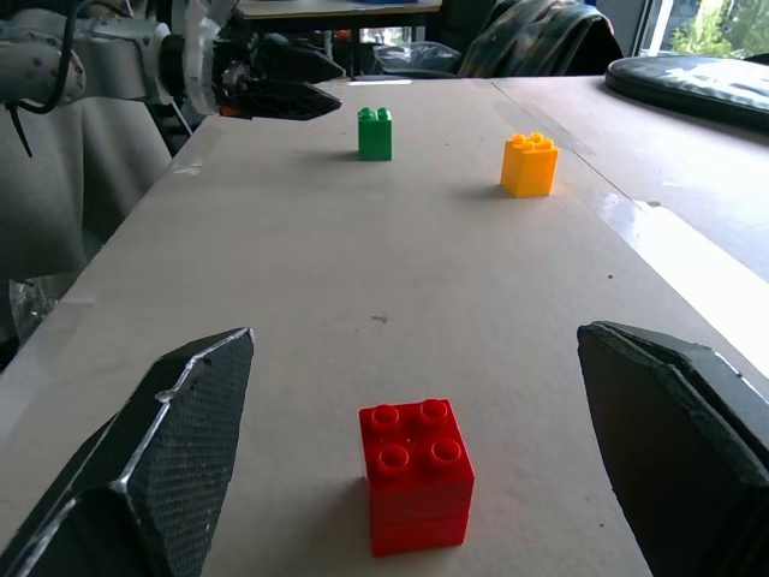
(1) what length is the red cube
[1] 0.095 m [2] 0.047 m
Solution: 2
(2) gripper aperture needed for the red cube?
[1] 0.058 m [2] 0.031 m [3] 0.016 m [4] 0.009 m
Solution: 2
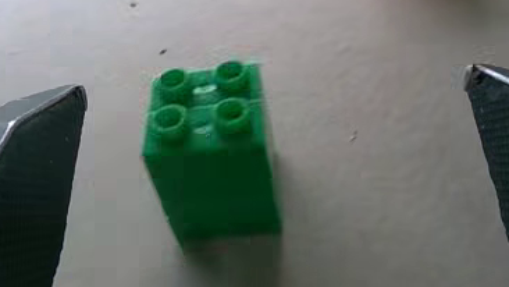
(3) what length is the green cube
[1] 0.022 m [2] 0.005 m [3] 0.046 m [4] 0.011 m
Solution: 3
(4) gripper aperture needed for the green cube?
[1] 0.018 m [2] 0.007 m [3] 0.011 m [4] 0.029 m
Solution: 4
